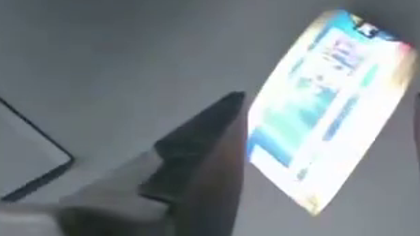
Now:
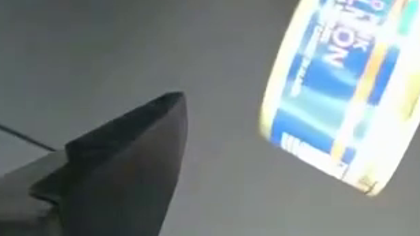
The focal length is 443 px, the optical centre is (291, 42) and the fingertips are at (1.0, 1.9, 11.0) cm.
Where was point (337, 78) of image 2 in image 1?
[308, 109]
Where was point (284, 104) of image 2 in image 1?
[264, 122]
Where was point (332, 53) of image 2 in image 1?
[309, 88]
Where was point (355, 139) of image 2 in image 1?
[309, 162]
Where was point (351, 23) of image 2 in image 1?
[328, 69]
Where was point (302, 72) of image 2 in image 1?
[283, 99]
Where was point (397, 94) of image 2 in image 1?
[348, 133]
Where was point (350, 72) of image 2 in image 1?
[319, 106]
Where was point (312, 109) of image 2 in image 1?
[283, 130]
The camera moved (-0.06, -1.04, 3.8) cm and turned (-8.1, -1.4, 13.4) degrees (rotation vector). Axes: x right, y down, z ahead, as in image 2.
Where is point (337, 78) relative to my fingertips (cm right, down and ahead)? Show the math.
Same point in image 1: (308, 109)
Lens distortion: small
With the camera's turn undone = (308, 109) rotated by (8.1, 1.4, -13.4) degrees = (326, 40)
Disparity in y = 40 - 78 = -38 px
Pixels from centre = 40 - 42 = -2 px
Depth = (focal length * move down - pixels from centre * move ahead) / disparity = (443 * (-1.04) - (-2) * 3.8) / (-38) = (-460.72 - (-7.6)) / (-38) = -453.12 / (-38) = 11.9 cm
Right of the camera = (x - centre x) * depth / focal length = (337 - 291) * 11.9 / 443 = 1.2 cm
Down from the camera = (y - centre y) * depth / focal length = (78 - 42) * 11.9 / 443 = 1.0 cm
Offset = (right, down, depth) - fingertips = (1.2, 1.0, 11.9) - (1.0, 1.9, 11.0) = (0.2, -0.9, 0.9) cm
Between the fingers? maybe
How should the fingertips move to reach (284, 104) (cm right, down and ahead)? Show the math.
Same point in image 1: (264, 122)
Lens distortion: small
With the camera's turn undone = (264, 122) rotated by (8.1, 1.4, -13.4) degrees = (287, 62)
Disparity in y = 62 - 104 = -42 px
Pixels from centre = 62 - 42 = 20 px
Depth = (focal length * move down - pixels from centre * move ahead) / disparity = (443 * (-1.04) - 20 * 3.8) / (-42) = (-460.72 - 76) / (-42) = -536.72 / (-42) = 12.8 cm
Right of the camera = (x - centre x) * depth / focal length = (284 - 291) * 12.8 / 443 = -0.2 cm
Down from the camera = (y - centre y) * depth / focal length = (104 - 42) * 12.8 / 443 = 1.8 cm
Offset = (right, down, depth) - fingertips = (-0.2, 1.8, 12.8) - (1.0, 1.9, 11.0) = (-1.2, -0.1, 1.8) cm
Between the fingers? no
